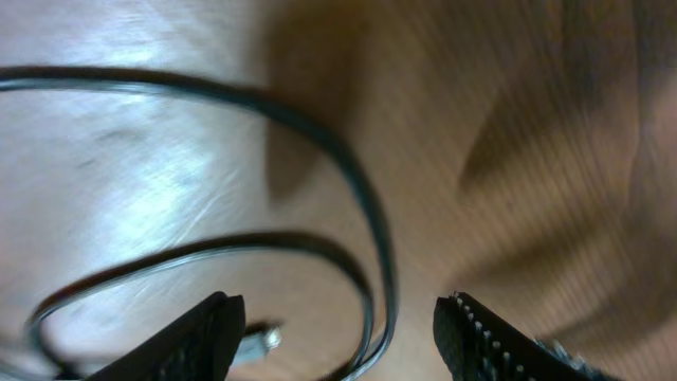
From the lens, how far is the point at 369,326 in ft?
0.557

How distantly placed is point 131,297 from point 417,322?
13.0cm

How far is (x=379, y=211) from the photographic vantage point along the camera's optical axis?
128 millimetres

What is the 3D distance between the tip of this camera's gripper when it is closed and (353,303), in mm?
65

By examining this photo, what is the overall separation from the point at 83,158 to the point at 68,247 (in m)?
0.039

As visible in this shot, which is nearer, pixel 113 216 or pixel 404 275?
pixel 113 216

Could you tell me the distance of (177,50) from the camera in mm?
88

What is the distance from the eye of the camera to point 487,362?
0.073 m

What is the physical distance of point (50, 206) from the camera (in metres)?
0.109

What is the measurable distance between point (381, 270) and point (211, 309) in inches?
3.20

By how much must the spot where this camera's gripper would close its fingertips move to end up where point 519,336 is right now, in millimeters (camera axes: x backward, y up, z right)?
(27, 5, 37)

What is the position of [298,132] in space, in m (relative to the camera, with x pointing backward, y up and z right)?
(-0.106, 0.018, -0.013)

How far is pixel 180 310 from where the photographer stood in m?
0.145

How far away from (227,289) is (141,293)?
0.110 ft

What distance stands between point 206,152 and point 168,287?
65 mm

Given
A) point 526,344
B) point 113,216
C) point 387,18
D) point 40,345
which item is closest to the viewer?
point 526,344

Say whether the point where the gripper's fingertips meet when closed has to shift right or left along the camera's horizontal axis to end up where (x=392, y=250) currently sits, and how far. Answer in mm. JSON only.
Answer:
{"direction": "right", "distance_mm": 22}

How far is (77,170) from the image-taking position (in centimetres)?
10.3

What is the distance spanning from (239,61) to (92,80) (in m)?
0.039

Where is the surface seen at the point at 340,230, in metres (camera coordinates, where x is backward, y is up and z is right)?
(-0.131, -0.015, 0.000)

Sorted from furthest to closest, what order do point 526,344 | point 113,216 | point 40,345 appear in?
point 40,345, point 113,216, point 526,344

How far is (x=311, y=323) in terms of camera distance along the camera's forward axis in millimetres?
162

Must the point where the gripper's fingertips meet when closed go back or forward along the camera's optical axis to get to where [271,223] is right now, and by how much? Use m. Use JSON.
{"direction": "forward", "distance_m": 0.030}

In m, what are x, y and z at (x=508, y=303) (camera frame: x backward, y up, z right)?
(-0.175, -0.057, 0.086)

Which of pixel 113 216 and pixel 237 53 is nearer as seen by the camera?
pixel 237 53

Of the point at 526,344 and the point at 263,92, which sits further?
the point at 263,92

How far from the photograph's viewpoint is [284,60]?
93mm
